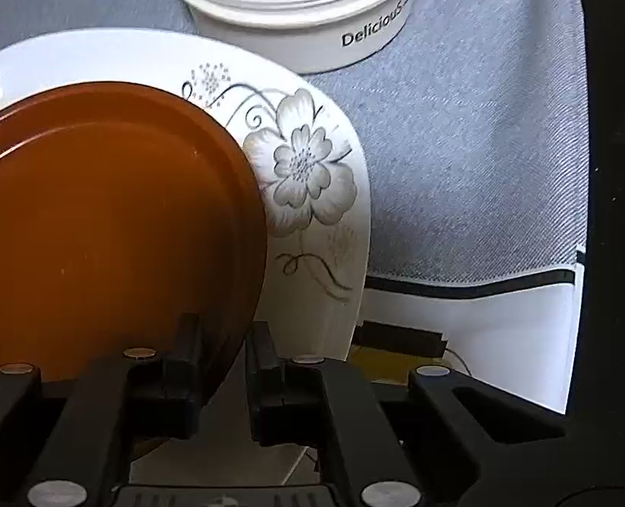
What's the spatial distance between the point at (x=293, y=66) and the point at (x=152, y=383)?
(A) 18 centimeters
(B) 9 centimeters
(C) 38 centimeters
Answer:
(A)
Distance of the point at (x=293, y=66) from the lens?
(A) 14 centimeters
(B) 24 centimeters
Answer:
(B)
Who is nearer to the camera, the point at (x=94, y=291) or the point at (x=231, y=60)?
(A) the point at (x=94, y=291)
(B) the point at (x=231, y=60)
Answer:
(A)
What is the distance between the point at (x=470, y=56) and the point at (x=94, y=291), measured point to point?
(A) 20 centimeters
(B) 36 centimeters
(C) 11 centimeters
Answer:
(A)
The point at (x=231, y=60) to the point at (x=113, y=210), how far?
(A) 8 centimeters
(B) 14 centimeters
(C) 23 centimeters
Answer:
(A)
The point at (x=398, y=350) — depth?
(A) 40 centimeters
(B) 20 centimeters
Answer:
(B)
